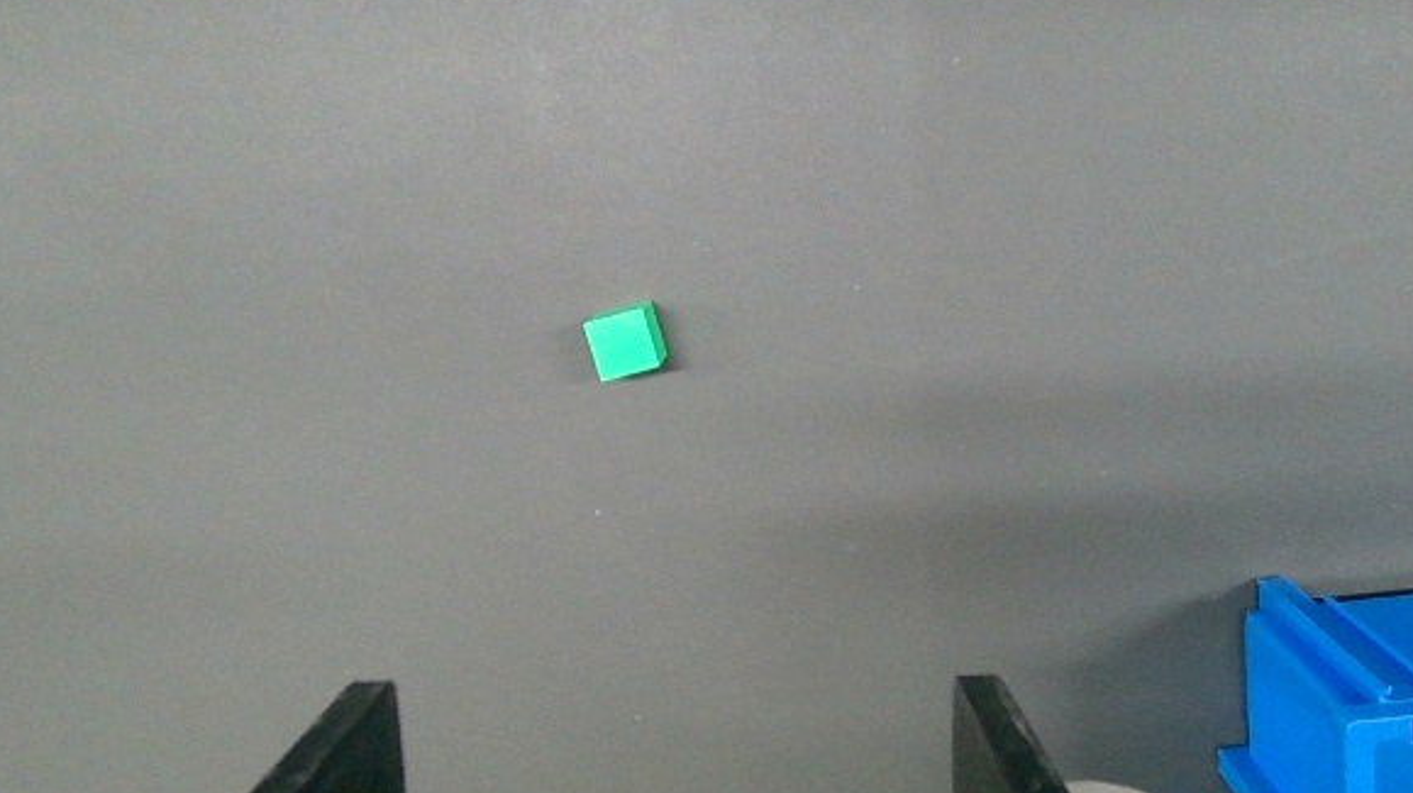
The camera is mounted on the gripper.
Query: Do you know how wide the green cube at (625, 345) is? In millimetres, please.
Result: 44 millimetres
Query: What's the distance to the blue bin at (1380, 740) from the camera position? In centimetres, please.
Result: 44.5 centimetres
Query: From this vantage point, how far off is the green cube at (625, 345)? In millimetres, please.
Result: 533 millimetres
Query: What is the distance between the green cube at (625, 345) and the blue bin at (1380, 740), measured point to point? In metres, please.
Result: 0.424 metres
